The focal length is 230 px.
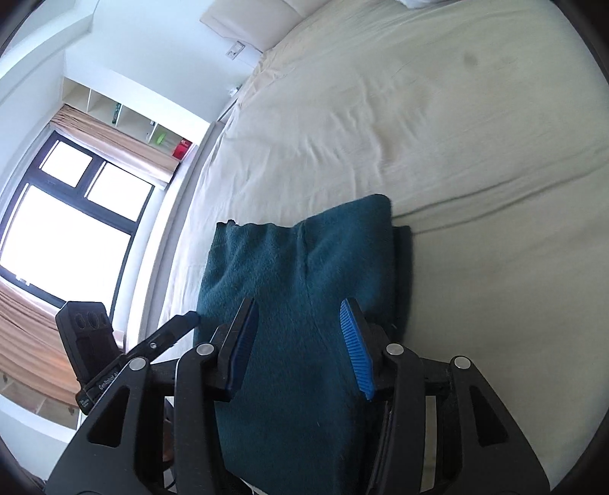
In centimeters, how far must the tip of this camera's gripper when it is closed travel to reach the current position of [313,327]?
4.9

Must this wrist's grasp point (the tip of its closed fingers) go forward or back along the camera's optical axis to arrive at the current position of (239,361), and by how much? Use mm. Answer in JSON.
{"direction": "back", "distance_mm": 50}

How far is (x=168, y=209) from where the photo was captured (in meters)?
1.479

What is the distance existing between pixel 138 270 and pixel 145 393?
2.216 m

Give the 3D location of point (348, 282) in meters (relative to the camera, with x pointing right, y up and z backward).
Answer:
(0.037, -0.024, -0.161)

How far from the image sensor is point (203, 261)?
398 mm

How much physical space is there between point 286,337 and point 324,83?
1.304 ft

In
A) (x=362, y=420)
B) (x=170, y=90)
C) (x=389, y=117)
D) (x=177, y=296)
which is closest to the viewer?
(x=362, y=420)

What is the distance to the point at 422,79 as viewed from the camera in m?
0.178

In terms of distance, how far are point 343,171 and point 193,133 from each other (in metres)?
2.104

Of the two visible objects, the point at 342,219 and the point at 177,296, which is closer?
the point at 342,219

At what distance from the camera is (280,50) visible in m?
0.908

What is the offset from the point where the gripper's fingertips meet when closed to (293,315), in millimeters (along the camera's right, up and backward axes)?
(-3, -19, -58)

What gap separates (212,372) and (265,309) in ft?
0.443

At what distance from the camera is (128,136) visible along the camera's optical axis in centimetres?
170.3

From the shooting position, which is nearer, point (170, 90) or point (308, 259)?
point (308, 259)

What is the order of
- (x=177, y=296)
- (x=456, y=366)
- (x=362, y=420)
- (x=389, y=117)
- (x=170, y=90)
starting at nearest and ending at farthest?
(x=456, y=366) → (x=362, y=420) → (x=389, y=117) → (x=177, y=296) → (x=170, y=90)

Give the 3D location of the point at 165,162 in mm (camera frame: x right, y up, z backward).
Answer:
(-1298, 854, -1983)

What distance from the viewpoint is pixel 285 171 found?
0.304 metres

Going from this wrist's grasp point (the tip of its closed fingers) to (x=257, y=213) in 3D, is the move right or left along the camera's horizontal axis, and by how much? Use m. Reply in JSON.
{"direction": "left", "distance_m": 0.053}

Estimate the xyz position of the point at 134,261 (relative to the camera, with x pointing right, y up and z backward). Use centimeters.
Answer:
(-148.4, -11.5, -179.4)

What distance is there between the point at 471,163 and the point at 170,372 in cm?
20.4

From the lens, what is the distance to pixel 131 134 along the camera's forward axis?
1746 millimetres

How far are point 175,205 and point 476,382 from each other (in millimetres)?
1595

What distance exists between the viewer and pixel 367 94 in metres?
0.237

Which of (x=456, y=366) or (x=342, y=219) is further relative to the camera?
(x=342, y=219)

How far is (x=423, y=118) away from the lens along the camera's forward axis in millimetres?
166
